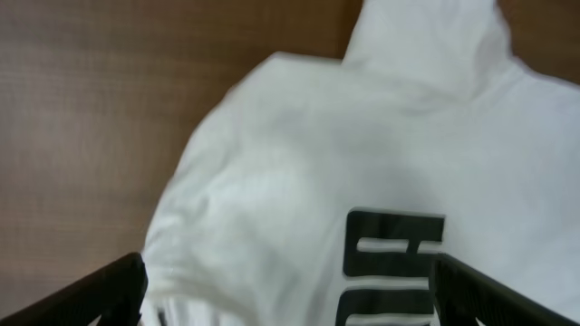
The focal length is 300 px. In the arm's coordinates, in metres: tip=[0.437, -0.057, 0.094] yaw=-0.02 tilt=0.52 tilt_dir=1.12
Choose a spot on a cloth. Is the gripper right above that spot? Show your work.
Cloth: pixel (421, 127)
Going straight down, the gripper lands at: (252, 216)
Gap right in the image ~ 0.130 m
Gap up in the image ~ 0.066 m
Image right, in the arm's axes = (cos(yaw), sin(yaw)) = (cos(-0.02), sin(-0.02)) = (1.000, -0.020)
Image up, in the arm's axes = (-sin(yaw), cos(yaw)) = (0.020, 1.000)
Move = gap right * image right + gap up * image up = 0.130 * (1.000, -0.020) + 0.066 * (0.020, 1.000) = (0.131, 0.063) m
Target = tip + move = (0.437, -0.057) + (0.131, 0.063) = (0.568, 0.006) m
Length of the move = sqrt(0.131**2 + 0.063**2) = 0.145 m
Lined up (within 0.02 m)? 0.145 >= 0.02, so no
